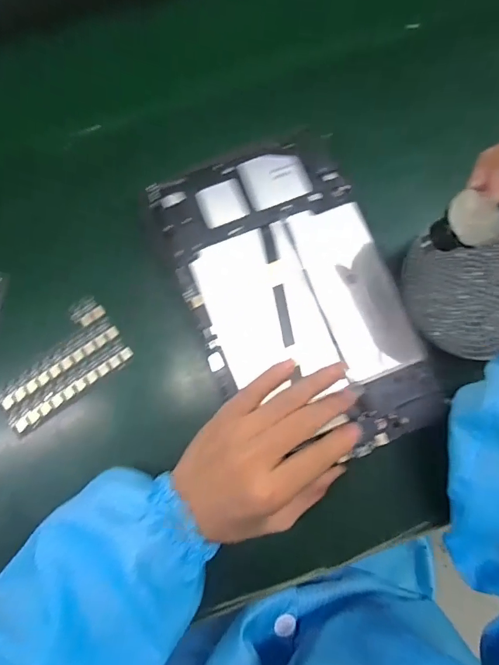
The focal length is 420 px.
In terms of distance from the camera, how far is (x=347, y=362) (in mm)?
306

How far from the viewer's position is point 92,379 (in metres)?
0.32

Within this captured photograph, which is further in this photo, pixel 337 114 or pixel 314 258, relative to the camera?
pixel 337 114

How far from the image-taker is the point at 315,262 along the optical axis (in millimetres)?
318

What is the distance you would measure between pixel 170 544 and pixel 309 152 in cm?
29.3

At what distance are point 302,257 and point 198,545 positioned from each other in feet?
0.69

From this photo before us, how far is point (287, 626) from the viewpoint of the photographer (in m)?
0.37

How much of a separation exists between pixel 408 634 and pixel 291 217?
0.32 metres

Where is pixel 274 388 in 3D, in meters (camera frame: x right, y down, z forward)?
(0.016, 0.037, 0.281)

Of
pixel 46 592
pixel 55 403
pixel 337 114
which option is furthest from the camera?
pixel 337 114

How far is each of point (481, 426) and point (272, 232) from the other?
0.19 m

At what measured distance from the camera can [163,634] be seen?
0.24 m

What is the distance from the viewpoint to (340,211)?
0.32 m

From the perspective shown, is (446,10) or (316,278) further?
(446,10)

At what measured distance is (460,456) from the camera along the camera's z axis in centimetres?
27.3

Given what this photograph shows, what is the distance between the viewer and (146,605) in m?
0.24

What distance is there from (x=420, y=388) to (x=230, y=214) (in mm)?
188

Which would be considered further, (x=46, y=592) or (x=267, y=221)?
(x=267, y=221)

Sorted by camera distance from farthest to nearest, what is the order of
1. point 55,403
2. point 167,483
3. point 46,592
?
1. point 55,403
2. point 167,483
3. point 46,592

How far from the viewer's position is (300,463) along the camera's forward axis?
255 mm

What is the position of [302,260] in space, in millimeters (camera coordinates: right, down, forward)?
(40, -54, 319)

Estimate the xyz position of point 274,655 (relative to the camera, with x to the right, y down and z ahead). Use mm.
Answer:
(22, 277, 364)

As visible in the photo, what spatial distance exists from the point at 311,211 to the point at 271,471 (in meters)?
0.19
